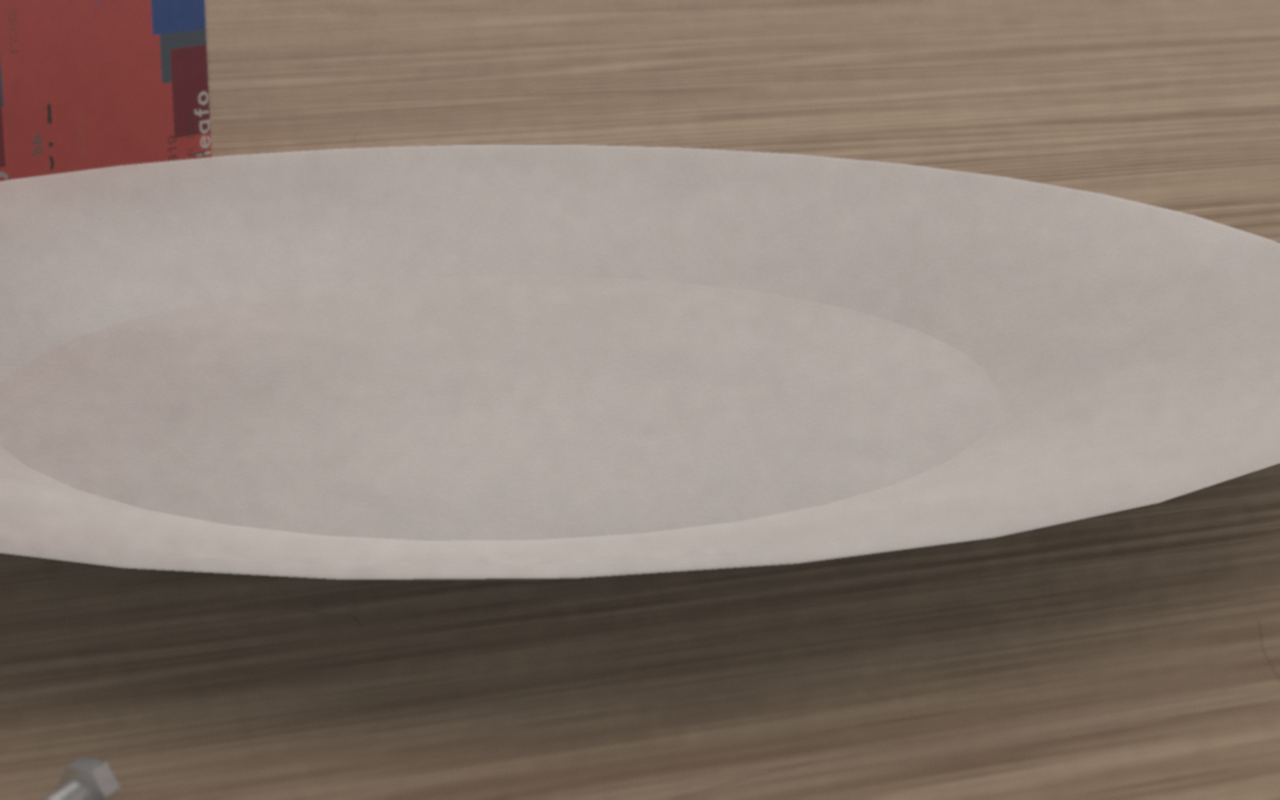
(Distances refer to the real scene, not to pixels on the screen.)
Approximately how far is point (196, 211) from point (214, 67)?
0.29 meters

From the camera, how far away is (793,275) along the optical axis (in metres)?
0.42

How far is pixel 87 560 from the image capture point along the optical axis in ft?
0.78

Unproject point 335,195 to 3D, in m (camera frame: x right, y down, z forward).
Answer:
(-0.055, -0.037, 0.449)

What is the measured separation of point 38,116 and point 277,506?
0.751 feet

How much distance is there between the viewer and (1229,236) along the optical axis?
393 millimetres

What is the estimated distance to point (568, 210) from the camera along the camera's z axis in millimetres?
448

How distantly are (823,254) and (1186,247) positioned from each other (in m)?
0.06

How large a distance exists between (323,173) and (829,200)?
0.308 ft

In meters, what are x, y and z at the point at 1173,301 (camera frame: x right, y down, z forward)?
(0.080, -0.015, 0.370)

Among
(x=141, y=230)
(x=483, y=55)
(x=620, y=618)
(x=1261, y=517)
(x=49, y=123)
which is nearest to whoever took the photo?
(x=620, y=618)

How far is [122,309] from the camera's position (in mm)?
398

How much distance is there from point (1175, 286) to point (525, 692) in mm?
161

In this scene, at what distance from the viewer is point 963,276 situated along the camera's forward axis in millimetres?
404

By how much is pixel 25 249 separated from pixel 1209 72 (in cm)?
40.6

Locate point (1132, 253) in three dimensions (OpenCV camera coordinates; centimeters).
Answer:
(7.9, -2.3, 39.6)

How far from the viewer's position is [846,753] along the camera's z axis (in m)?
0.24

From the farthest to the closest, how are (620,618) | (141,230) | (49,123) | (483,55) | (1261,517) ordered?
(483,55) → (49,123) → (141,230) → (1261,517) → (620,618)

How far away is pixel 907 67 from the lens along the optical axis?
2.353 feet

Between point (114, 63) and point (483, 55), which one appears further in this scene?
point (483, 55)

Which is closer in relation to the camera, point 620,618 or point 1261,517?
point 620,618

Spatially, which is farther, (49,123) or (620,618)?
(49,123)

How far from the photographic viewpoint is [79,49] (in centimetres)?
51.0
